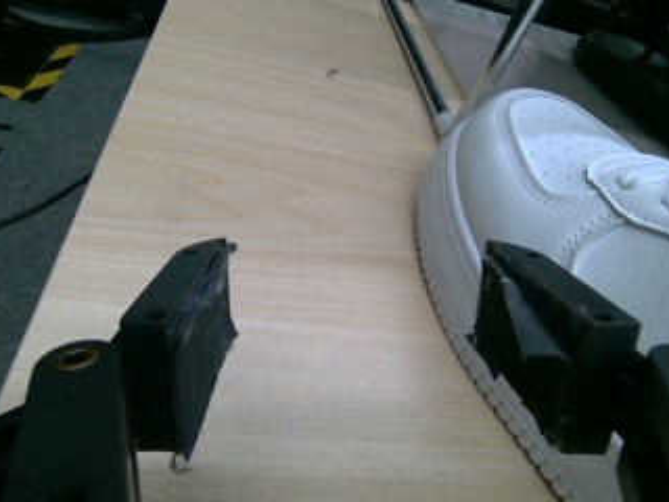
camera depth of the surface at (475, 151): 0.184 meters
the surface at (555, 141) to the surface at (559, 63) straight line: 0.300 meters
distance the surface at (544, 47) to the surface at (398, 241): 0.353 meters
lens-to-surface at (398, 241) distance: 0.202 meters
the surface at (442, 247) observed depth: 0.180 meters
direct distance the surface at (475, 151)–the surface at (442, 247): 0.041 meters
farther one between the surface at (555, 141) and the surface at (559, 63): the surface at (559, 63)
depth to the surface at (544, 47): 0.441 meters
